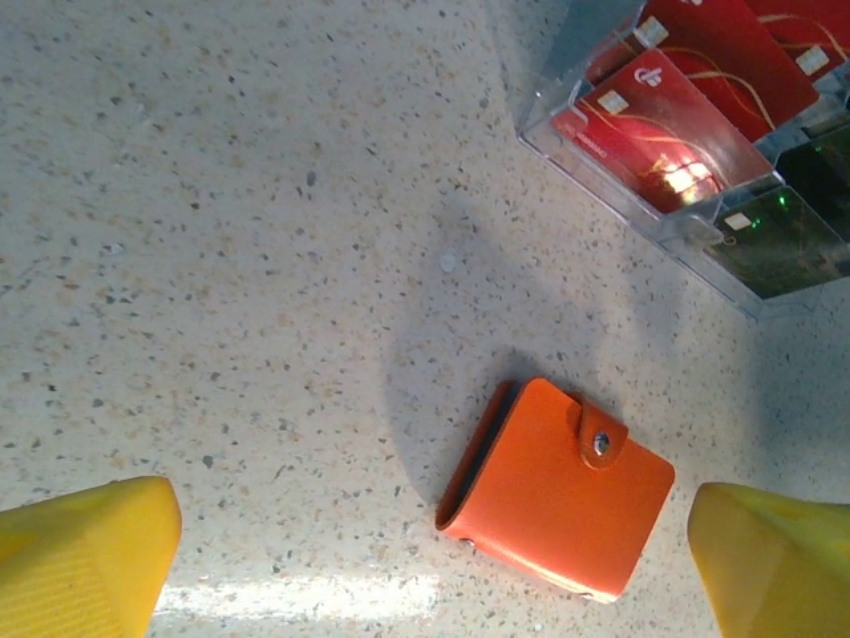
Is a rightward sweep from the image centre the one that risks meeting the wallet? yes
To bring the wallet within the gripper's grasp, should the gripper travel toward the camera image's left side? no
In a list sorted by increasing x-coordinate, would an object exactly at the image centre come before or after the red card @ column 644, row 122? before
